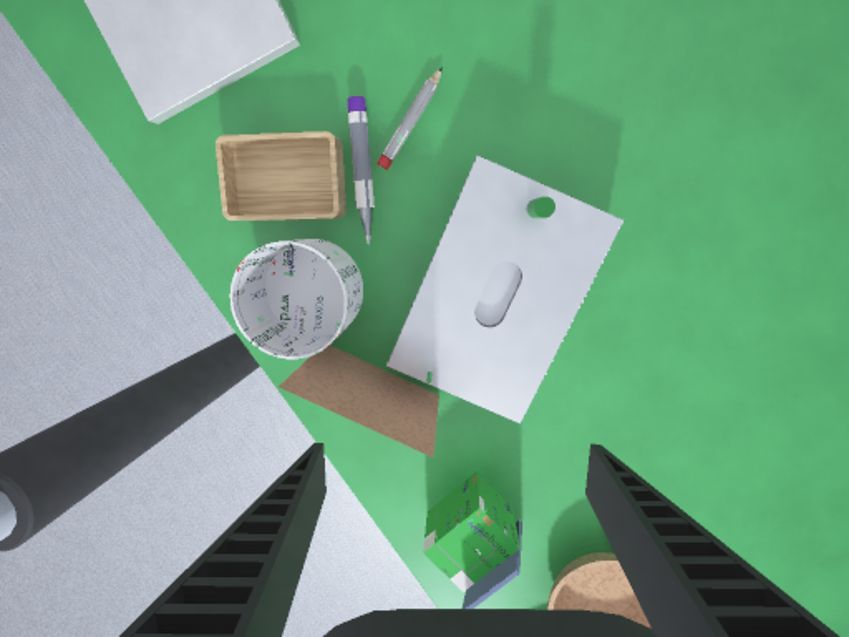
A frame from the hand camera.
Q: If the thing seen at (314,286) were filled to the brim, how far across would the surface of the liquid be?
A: 3.3 inches
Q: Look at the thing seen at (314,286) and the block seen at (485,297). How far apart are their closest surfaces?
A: 1.6 inches
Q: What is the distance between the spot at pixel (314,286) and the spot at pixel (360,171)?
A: 4.1 inches
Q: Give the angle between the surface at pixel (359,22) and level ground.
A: 0°
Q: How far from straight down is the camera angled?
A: 12°
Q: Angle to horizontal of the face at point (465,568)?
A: 0°
